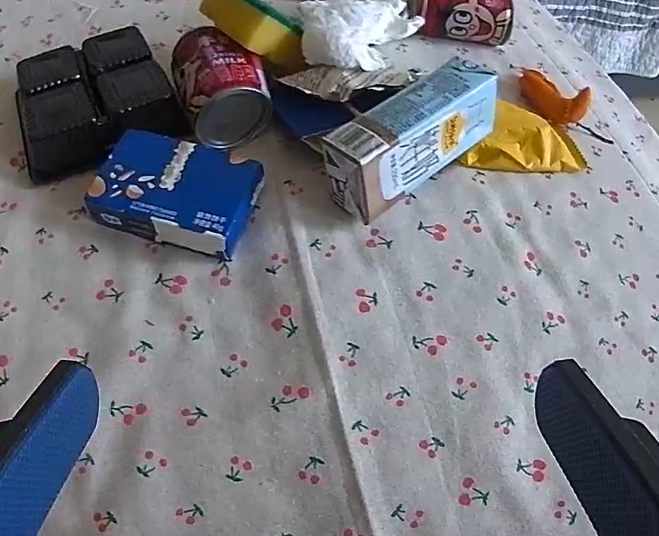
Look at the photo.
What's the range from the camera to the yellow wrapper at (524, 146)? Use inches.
The camera is 14.0 inches from the yellow wrapper at (524, 146).
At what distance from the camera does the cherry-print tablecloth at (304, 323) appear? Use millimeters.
269 millimeters, roughly.
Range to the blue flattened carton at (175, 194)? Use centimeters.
Roughly 27.8 centimeters.
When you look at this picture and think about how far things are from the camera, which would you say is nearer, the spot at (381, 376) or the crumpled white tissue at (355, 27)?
The nearer one is the spot at (381, 376).
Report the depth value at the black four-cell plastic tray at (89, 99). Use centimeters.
Its depth is about 29.9 centimeters.
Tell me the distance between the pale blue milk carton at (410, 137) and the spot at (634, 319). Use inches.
It comes to 7.4 inches.
